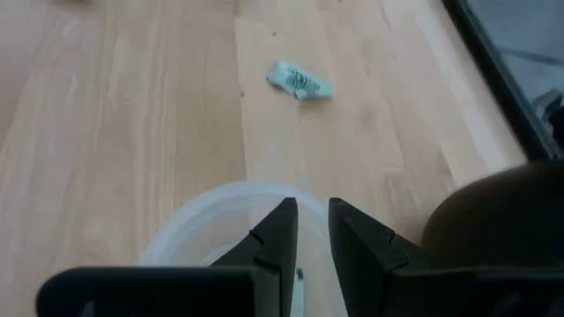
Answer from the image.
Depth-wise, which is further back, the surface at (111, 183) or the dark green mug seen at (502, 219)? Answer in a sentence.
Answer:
Between the surface at (111, 183) and the dark green mug seen at (502, 219), the one lying at greater depth is the surface at (111, 183).
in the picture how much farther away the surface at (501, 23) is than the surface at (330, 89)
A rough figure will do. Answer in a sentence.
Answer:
The front-to-back separation from the surface at (330, 89) back to the surface at (501, 23) is 86 in.
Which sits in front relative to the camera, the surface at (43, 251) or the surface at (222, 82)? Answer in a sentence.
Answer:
Between the surface at (43, 251) and the surface at (222, 82), the one more in the foreground is the surface at (43, 251).
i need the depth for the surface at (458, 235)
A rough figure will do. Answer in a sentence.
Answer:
From the lens, the surface at (458, 235) is about 6 in away.
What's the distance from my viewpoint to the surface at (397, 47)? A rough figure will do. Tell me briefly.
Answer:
The depth of the surface at (397, 47) is 13 in.
